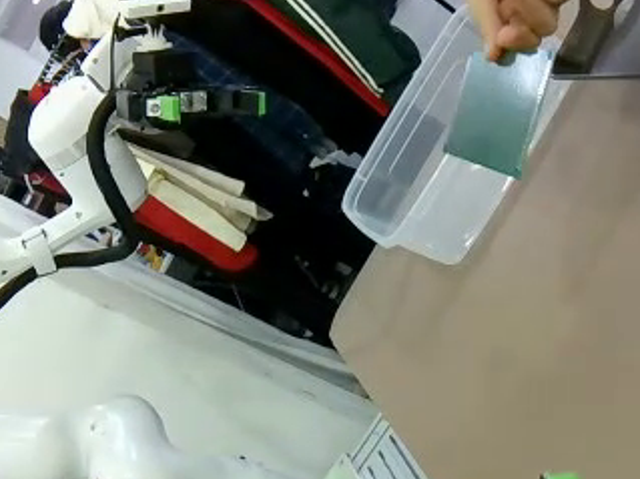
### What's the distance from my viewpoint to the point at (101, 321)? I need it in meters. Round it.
1.92 meters

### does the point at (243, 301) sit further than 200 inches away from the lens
No

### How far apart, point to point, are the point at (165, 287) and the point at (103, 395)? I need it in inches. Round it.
18 inches

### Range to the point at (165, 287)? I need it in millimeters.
2292 millimeters

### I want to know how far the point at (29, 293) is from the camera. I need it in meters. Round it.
1.85 meters

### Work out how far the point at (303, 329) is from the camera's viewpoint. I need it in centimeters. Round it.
257 centimeters

